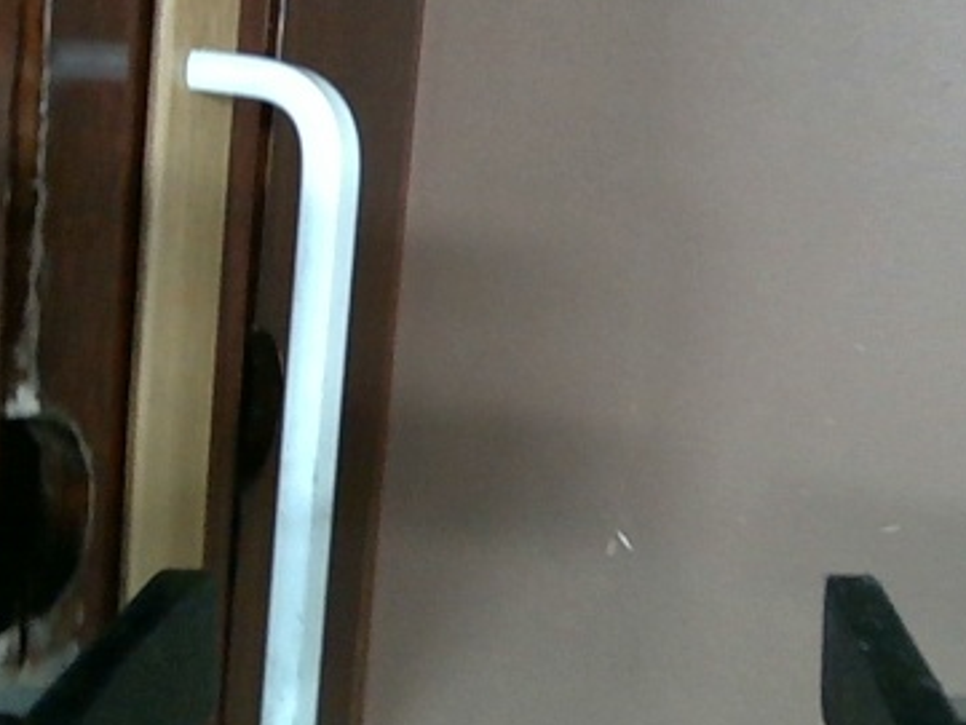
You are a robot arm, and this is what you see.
By how much should the gripper move forward to bring its tips level with the handle at (x=306, y=386) (cm)? Return JSON.
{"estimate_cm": 3.0}
Is the handle at (x=306, y=386) located at the right of the gripper, in this picture? Return JSON.
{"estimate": false}
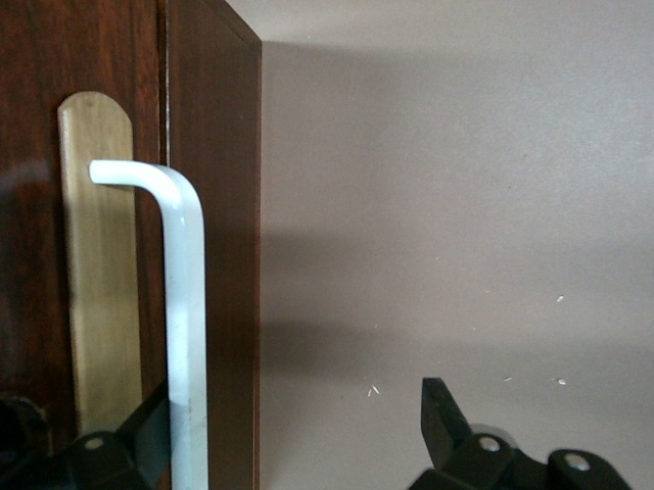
Is the handle at (x=185, y=306) located at the right of the gripper, in this picture? Return JSON.
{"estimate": false}
